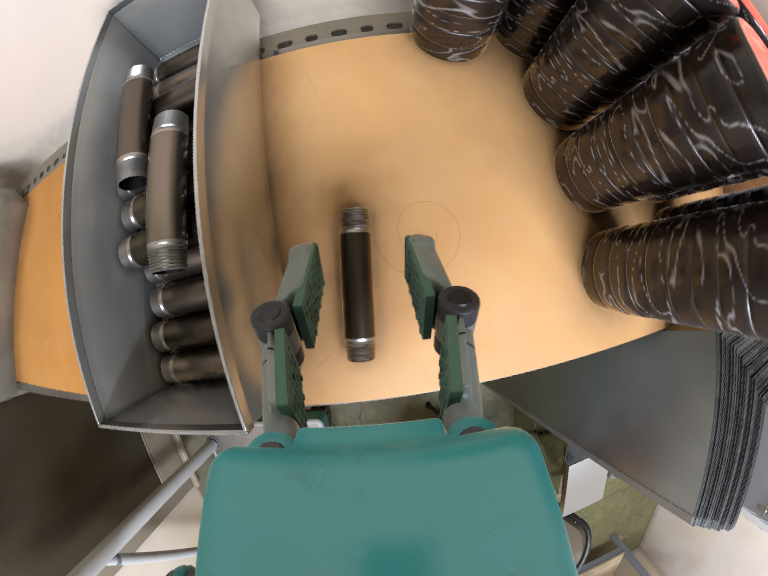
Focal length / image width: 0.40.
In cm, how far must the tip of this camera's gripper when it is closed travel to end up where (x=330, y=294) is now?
8.3

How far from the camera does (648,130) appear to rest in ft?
0.33

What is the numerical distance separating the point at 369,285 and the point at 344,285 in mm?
16

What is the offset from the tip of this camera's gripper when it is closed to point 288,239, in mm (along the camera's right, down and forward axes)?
(-60, -30, 76)

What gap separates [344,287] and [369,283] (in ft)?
0.05

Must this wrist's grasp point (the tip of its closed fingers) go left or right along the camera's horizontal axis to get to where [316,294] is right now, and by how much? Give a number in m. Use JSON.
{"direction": "left", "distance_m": 0.020}

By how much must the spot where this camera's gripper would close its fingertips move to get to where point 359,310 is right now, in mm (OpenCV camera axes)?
(-6, 19, 56)

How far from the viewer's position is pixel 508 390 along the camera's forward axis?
707 millimetres

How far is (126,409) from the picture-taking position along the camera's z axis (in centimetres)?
14.7

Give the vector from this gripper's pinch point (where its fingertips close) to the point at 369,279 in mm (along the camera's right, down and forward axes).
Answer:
(0, -1, 60)

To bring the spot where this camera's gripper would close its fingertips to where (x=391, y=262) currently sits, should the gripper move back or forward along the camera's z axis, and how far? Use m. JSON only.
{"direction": "forward", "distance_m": 0.076}

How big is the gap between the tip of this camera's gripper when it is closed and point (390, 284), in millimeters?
78

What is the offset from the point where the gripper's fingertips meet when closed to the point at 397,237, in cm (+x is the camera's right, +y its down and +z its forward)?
(1.8, -3.0, 7.5)

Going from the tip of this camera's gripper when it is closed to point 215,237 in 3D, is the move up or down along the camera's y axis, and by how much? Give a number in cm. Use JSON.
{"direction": "up", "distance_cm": 1.8}

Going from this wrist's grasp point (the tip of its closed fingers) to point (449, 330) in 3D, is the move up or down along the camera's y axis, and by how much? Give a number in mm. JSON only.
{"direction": "down", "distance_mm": 18}

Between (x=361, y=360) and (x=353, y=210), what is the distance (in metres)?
0.10

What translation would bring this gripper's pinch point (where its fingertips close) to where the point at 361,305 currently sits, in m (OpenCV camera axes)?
(-0.005, 0.016, 0.057)

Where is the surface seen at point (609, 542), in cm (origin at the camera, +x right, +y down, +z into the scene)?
(187.0, 211.0, 139.2)

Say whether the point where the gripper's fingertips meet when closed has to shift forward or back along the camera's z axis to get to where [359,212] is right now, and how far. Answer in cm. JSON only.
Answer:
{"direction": "forward", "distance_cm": 5.6}

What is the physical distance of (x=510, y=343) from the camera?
21.4 centimetres
